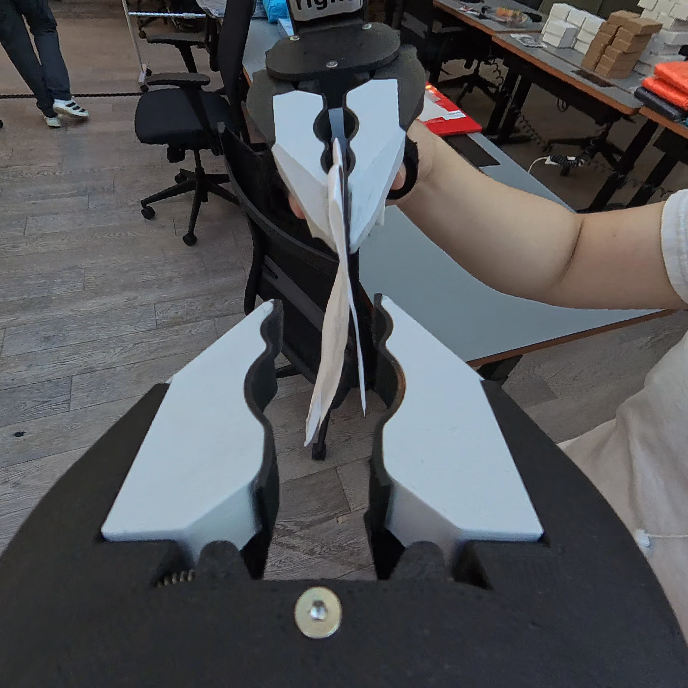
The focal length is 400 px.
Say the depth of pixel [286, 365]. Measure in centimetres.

158.2 centimetres

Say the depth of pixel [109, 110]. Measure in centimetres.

297.1 centimetres

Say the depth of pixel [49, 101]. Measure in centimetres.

260.8 centimetres

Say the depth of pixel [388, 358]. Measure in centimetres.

10.2 centimetres

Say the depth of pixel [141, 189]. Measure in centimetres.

237.5 centimetres

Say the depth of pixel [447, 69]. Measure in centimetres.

388.2 centimetres

